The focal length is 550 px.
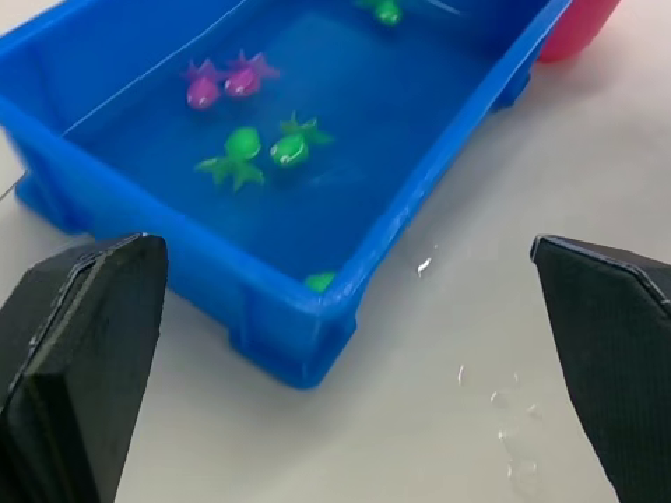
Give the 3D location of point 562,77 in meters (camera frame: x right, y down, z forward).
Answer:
(0.164, -0.125, 0.406)

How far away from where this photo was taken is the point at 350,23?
0.386 metres

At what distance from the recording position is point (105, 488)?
0.220ft

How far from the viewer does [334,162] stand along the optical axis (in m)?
0.307

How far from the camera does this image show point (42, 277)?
6.9cm

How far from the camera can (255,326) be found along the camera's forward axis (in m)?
0.220

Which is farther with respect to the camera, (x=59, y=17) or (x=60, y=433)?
(x=59, y=17)

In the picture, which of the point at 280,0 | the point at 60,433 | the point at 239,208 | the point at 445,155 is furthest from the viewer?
the point at 280,0

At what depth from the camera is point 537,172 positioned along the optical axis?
0.349m

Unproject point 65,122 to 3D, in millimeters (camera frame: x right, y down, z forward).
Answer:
(-141, -67, 284)

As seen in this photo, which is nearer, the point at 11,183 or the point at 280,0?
the point at 11,183

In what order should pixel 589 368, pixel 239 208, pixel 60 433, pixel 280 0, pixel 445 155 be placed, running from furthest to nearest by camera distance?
pixel 280 0, pixel 239 208, pixel 445 155, pixel 589 368, pixel 60 433

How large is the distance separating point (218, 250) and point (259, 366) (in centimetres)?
7.1

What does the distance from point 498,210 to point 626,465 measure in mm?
262

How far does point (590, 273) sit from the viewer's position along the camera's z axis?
0.083 m

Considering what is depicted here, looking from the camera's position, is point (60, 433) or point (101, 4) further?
point (101, 4)

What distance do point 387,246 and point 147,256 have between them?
12.7 cm

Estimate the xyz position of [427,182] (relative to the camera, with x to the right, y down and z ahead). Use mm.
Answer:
(37, -28, 224)

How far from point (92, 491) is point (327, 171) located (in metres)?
0.251

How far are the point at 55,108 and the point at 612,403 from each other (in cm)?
28.4

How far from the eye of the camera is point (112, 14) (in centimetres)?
27.8

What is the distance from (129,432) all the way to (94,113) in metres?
0.260

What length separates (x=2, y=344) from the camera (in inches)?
2.30
